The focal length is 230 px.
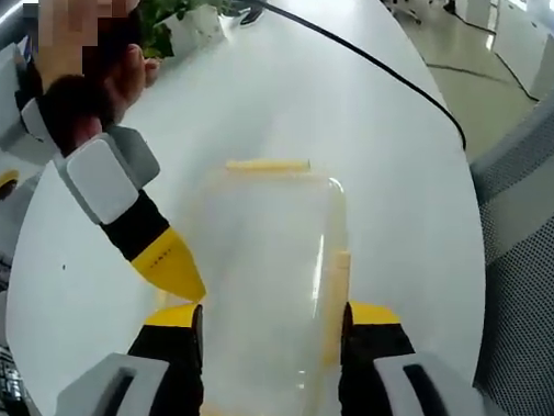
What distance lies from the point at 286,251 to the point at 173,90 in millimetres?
450

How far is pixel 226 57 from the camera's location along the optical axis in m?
0.44

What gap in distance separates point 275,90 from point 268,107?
0.04m

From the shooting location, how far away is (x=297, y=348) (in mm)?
169

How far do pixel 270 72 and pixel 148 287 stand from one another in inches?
14.72

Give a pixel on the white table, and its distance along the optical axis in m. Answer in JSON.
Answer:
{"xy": [297, 75], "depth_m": 0.328}

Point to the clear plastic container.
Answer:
[264,261]

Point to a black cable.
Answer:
[374, 60]

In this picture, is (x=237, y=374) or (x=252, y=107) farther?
(x=252, y=107)

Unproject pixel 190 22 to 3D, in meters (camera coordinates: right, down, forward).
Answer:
(-0.214, -0.442, 0.398)

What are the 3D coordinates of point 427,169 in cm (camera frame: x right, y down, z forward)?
(15.6, -3.8, 20.3)

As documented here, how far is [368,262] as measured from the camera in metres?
0.18

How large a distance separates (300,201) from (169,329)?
0.18m

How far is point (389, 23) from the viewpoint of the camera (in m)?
0.35

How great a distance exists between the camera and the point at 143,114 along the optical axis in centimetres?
44.0

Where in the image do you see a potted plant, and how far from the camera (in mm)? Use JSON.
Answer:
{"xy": [182, 14], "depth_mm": 373}

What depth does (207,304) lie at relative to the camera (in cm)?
20.8

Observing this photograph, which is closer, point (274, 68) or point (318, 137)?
point (318, 137)

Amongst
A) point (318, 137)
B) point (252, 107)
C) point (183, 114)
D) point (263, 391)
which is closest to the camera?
point (263, 391)

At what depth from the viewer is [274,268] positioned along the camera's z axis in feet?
0.68

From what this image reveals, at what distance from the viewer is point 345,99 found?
0.28 meters
